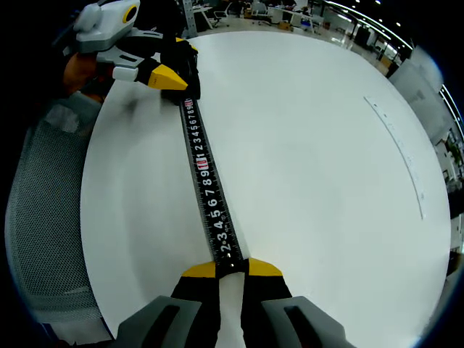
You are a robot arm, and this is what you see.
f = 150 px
Width-wise, the tape measure comes in at 22 mm.
The tape measure has a depth from the camera of 114 mm.
